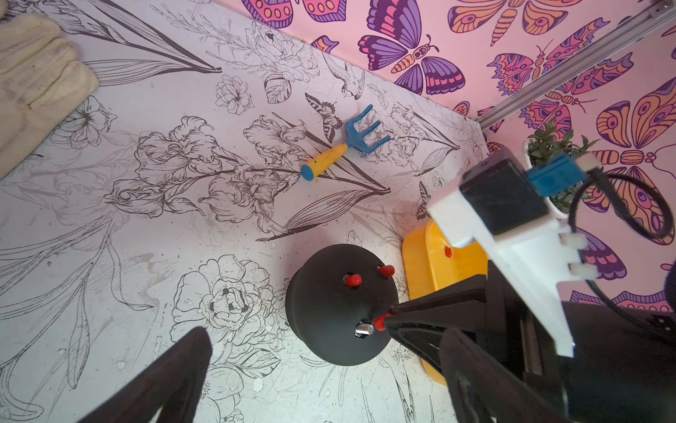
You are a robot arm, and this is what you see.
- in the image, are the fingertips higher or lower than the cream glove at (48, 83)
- Lower
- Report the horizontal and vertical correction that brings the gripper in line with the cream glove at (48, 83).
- Left: 28.2 cm; up: 8.6 cm
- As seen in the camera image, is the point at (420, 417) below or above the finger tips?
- Below
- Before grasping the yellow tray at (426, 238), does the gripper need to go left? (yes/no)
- No
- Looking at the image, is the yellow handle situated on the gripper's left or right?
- Left
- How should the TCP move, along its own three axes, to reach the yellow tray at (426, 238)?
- Right: 15.4 cm; down: 11.6 cm; forward: 24.2 cm
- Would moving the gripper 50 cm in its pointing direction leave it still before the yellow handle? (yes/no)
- No
